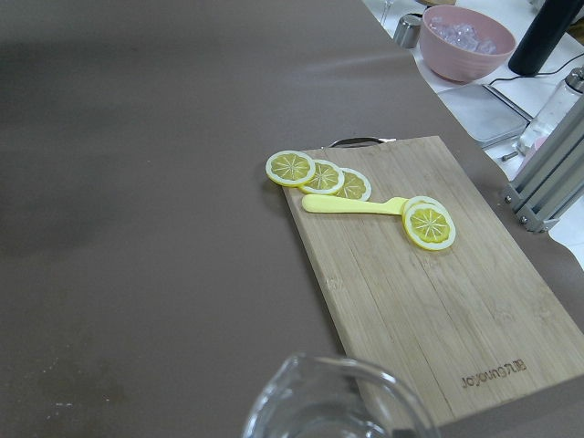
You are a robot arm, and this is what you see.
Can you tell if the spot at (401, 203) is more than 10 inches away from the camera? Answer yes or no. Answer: Yes.
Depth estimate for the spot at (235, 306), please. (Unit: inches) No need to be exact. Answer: In camera coordinates, the spot at (235, 306) has a depth of 16 inches.
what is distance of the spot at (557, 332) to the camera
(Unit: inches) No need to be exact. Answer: In this image, the depth of the spot at (557, 332) is roughly 16 inches.
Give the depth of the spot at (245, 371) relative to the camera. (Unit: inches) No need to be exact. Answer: From where the picture was taken, the spot at (245, 371) is about 14 inches away.
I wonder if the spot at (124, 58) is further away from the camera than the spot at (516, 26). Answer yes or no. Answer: No.
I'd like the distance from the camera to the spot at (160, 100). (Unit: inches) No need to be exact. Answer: In this image, the depth of the spot at (160, 100) is roughly 22 inches.
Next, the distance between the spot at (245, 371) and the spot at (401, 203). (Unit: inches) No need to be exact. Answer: The actual distance between the spot at (245, 371) and the spot at (401, 203) is close to 10 inches.
